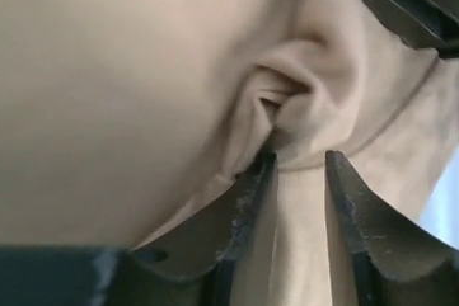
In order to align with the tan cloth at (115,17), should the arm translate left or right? Left.
